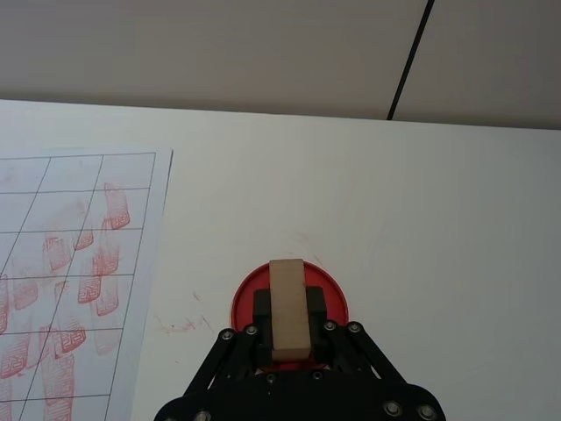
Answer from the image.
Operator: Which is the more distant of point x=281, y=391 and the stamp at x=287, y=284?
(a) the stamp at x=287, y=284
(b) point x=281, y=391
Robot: (a) the stamp at x=287, y=284
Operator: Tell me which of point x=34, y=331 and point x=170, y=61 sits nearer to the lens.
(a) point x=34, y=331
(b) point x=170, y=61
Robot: (a) point x=34, y=331
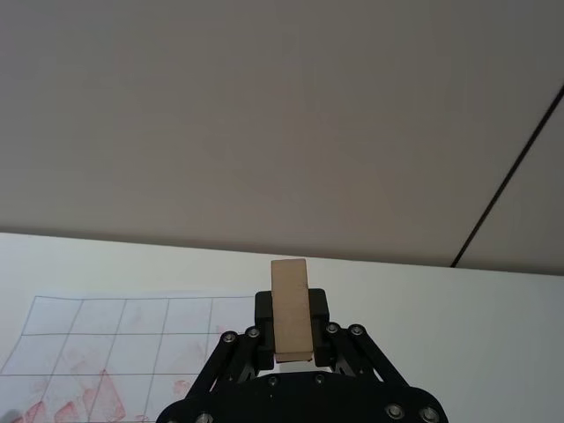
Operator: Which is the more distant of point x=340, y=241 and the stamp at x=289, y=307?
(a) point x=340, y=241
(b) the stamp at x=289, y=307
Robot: (a) point x=340, y=241
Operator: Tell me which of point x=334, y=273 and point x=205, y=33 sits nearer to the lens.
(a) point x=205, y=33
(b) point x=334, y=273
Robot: (a) point x=205, y=33
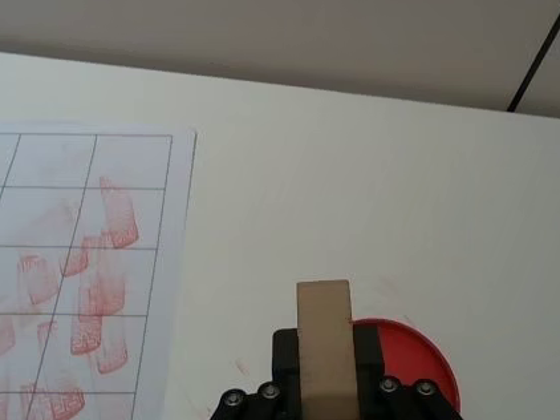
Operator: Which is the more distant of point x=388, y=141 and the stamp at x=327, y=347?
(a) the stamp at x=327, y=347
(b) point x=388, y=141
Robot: (b) point x=388, y=141
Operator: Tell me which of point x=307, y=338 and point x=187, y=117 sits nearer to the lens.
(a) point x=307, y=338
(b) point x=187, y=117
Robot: (a) point x=307, y=338
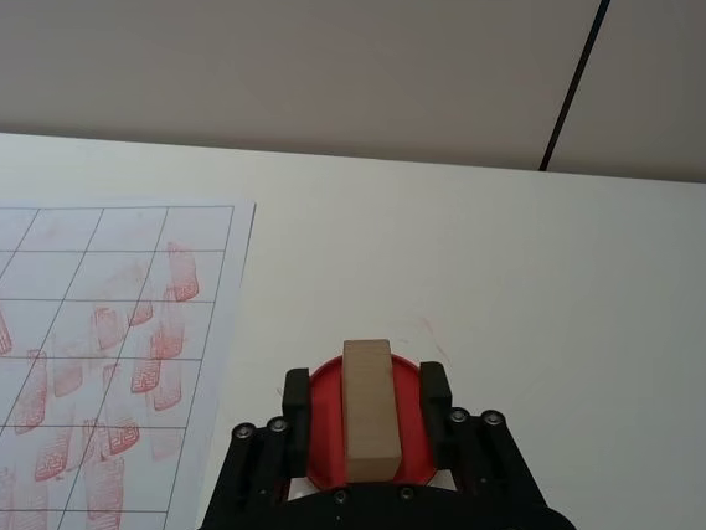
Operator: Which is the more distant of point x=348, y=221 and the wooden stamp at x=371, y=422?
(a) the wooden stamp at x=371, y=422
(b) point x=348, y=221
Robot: (b) point x=348, y=221
